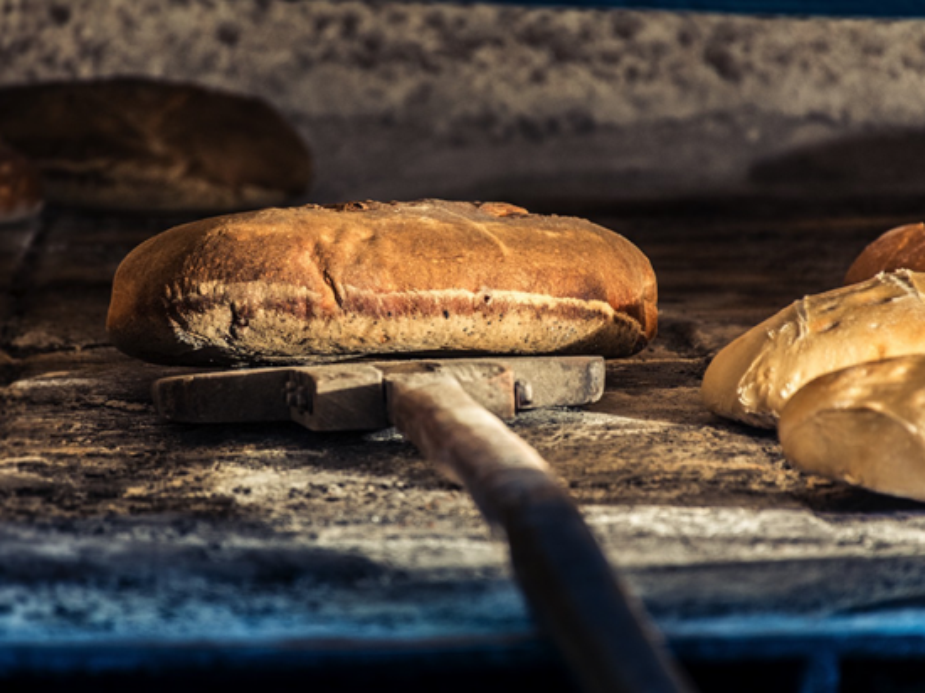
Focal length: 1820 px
Say the depth of the round loaf of bread near 380,286. Answer in cm. Roughly is fine.
Answer: 100 cm
Point 740,372 — depth? Answer in cm. Roughly is fine.
Answer: 98 cm
Which of point 483,384 and point 533,527 is at the greater distance from the camera?
Answer: point 483,384
How far off is point 327,540 from whoever took this picture? Answer in cm. Roughly is fine.
Answer: 80 cm
I'd like to know the distance between point 327,540 and the round loaf of bread near 380,286. Answer in cm. Roughly is fine.
Answer: 23 cm
